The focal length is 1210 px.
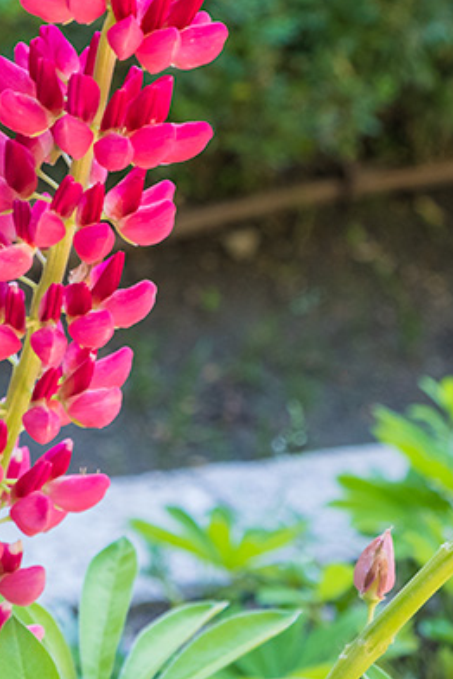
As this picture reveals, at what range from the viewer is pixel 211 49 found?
67 centimetres

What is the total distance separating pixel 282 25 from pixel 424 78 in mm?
472

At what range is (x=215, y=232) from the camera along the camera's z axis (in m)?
3.21

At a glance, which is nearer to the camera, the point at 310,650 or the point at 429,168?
the point at 310,650

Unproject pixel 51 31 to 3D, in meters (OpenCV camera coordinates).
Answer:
(-0.10, -0.17, 0.66)

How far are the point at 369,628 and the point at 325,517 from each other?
1.20 meters

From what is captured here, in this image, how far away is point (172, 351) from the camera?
2860 mm

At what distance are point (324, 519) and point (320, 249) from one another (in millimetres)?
1490

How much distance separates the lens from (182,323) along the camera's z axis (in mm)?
2952

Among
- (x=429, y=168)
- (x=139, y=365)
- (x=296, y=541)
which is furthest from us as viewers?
(x=429, y=168)

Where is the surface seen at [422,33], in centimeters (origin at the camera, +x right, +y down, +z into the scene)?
(47, -73, 285)

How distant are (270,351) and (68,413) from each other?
7.19ft

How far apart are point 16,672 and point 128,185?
293 millimetres

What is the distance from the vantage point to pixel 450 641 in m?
1.61

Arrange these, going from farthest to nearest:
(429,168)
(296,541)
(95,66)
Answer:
(429,168) → (296,541) → (95,66)

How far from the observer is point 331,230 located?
10.9ft

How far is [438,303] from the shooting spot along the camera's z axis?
10.3 ft

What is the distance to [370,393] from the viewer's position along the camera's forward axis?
2804 mm

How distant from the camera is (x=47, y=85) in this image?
0.65 metres

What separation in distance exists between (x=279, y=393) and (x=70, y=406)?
2.07 meters

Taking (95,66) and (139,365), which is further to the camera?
(139,365)

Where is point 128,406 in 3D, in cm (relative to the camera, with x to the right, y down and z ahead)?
(-21, 14, 264)

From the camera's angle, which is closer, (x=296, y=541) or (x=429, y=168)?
(x=296, y=541)
